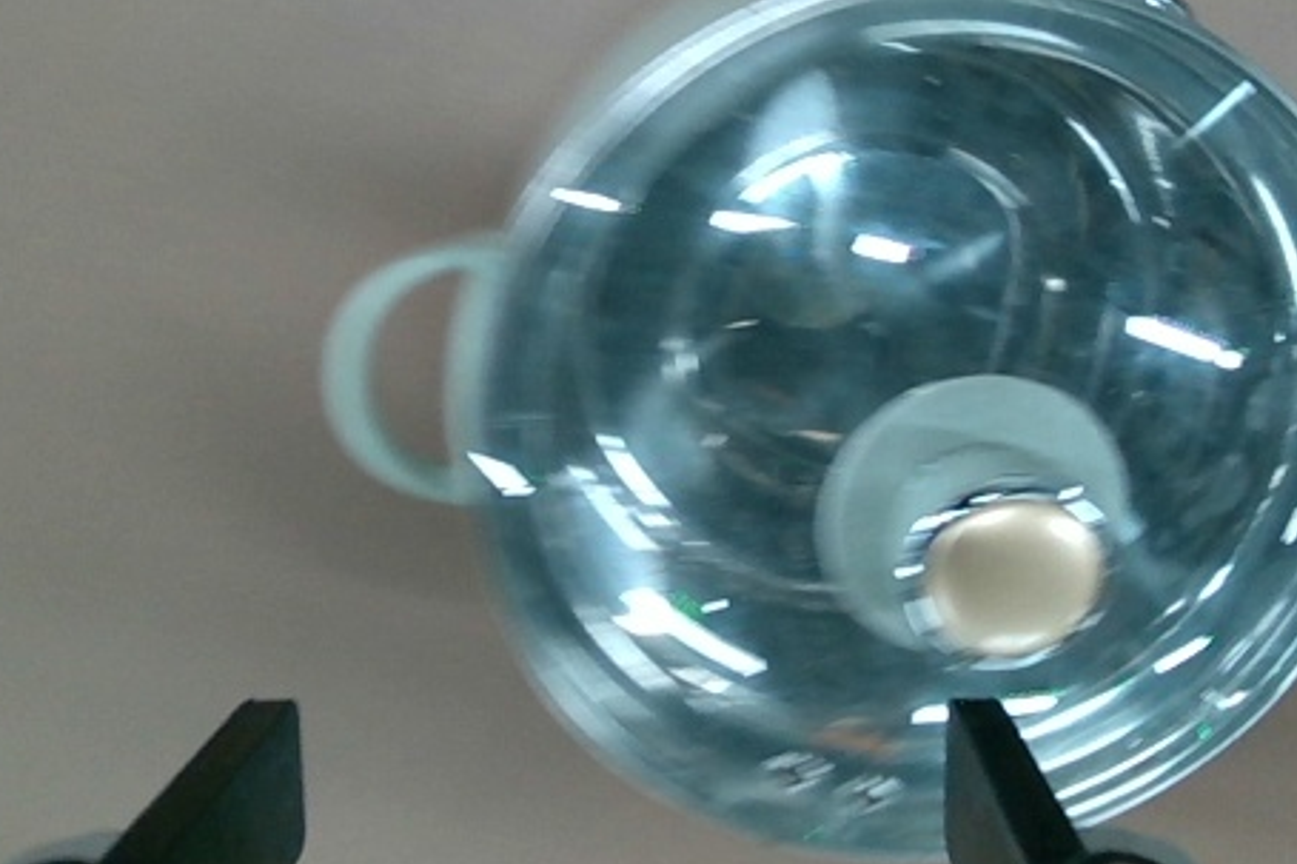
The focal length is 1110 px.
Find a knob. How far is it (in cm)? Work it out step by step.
Location: (1016, 574)
Edges: (930, 612), (1095, 541)
Size in the image = sqrt((1095 - 930)**2 + (612 - 541)**2) = 180 px
Real size ~ 3.7 cm
Distance from the camera = focal length * real size / size in the image = 1110 * 3.7 / 180 = 22.8 cm
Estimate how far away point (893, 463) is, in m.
0.246
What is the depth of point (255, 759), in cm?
13.5
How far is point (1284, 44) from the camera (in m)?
0.393
